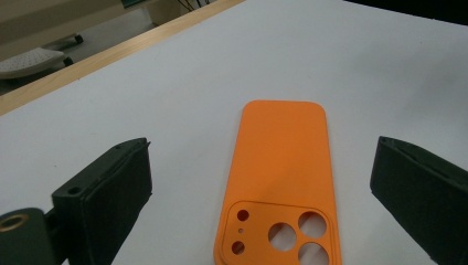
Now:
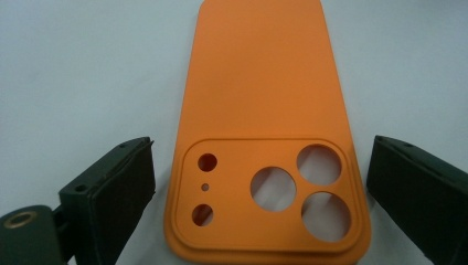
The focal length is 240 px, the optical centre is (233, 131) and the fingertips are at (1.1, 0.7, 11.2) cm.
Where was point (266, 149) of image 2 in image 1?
[280, 211]
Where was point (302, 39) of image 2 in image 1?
[310, 135]
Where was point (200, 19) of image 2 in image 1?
[244, 114]
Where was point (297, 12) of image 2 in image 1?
[308, 115]
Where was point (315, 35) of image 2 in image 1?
[318, 134]
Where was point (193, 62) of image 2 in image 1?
[237, 146]
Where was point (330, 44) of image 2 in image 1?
[328, 142]
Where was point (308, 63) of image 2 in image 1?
[312, 154]
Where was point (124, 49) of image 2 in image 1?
[190, 131]
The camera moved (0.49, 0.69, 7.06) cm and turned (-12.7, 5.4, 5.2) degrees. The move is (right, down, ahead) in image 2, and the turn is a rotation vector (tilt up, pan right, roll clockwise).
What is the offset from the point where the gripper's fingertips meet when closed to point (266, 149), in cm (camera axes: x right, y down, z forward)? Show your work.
Same point in image 1: (280, 211)
Lens distortion: small
With the camera's turn undone = (280, 211) rotated by (12.7, -5.4, -5.2) degrees = (260, 151)
Disparity in x = 260 − 266 = -6 px, too small to triangulate
Depth ≈ 10.0 cm
Right of the camera = (x − centre x) × depth / focal length = (266 − 233) × 10.0 / 240 = 1.4 cm
Down from the camera = (y − centre y) × depth / focal length = (149 − 131) × 10.0 / 240 = 0.8 cm
Offset = (right, down, depth) − fingertips = (1.4, 0.8, 10.0) − (1.1, 0.7, 11.2) = (0.3, 0.1, -1.2) cm
Would closing now pinch that exact spot? yes
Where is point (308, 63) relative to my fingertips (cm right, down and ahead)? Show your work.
Same point in image 1: (312, 154)
Lens distortion: small
With the camera's turn undone = (312, 154) rotated by (12.7, -5.4, -5.2) degrees = (287, 95)
Disparity in y = 95 − 63 = 32 px
Pixels from centre = 95 − 131 = -36 px
Depth = (focal length × move down − pixels from centre × move ahead) / disparity = (240 × 0.69 − (-36) × 7.06) / 32 = (165.6 − (-254.16)) / 32 = 419.76 / 32 = 13.1 cm
Right of the camera = (x − centre x) × depth / focal length = (308 − 233) × 13.1 / 240 = 4.1 cm
Down from the camera = (y − centre y) × depth / focal length = (63 − 131) × 13.1 / 240 = -3.7 cm
Offset = (right, down, depth) − fingertips = (4.1, -3.7, 13.1) − (1.1, 0.7, 11.2) = (3.0, -4.4, 1.9) cm
Would closing now pinch that exact spot? no
